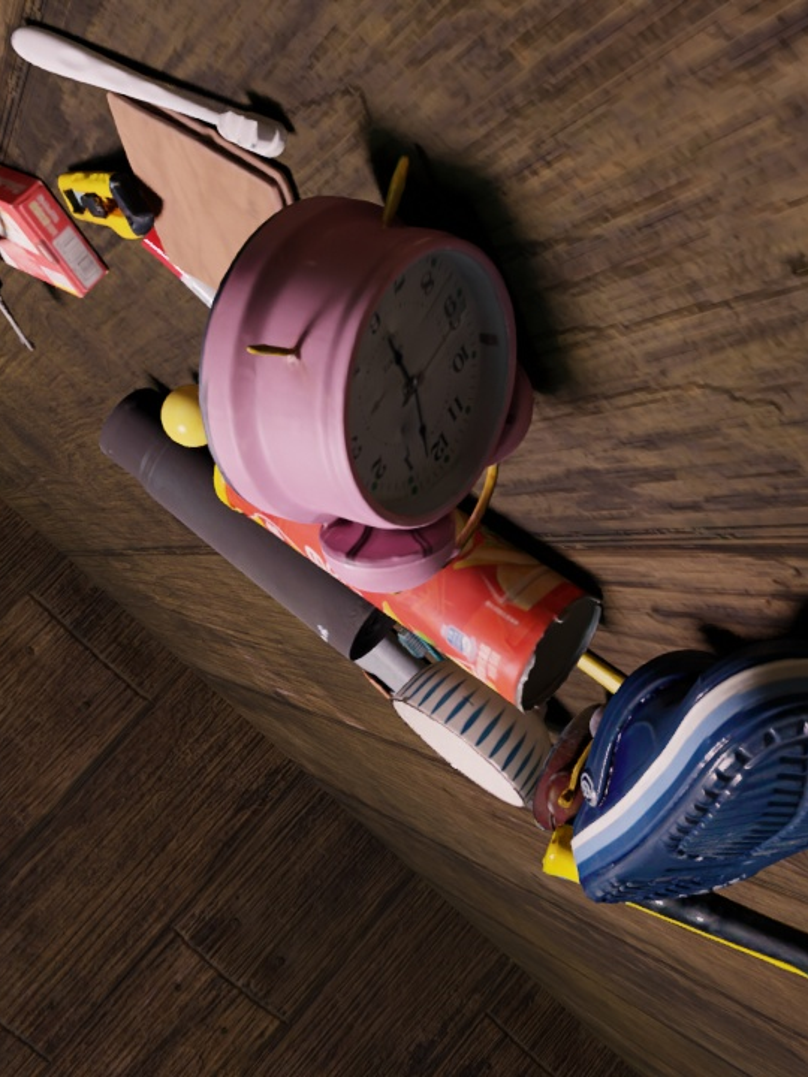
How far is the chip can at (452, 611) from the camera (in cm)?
72.8
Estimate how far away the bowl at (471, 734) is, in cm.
94.3
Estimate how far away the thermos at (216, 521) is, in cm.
96.4
